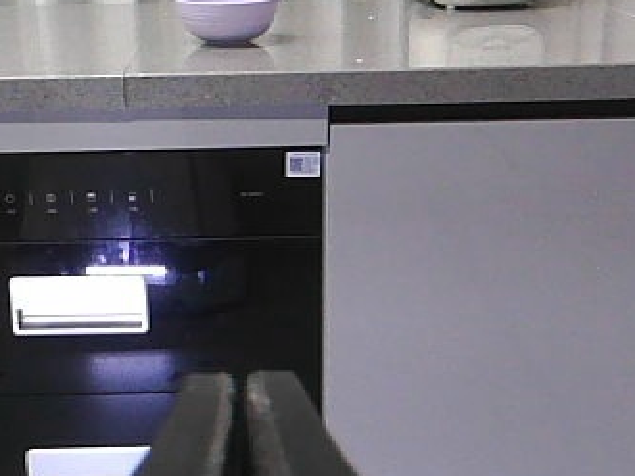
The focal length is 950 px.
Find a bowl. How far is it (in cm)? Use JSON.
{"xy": [225, 16], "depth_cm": 114.8}
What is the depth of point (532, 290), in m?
1.118
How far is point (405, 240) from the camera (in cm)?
110.0
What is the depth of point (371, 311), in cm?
113.2
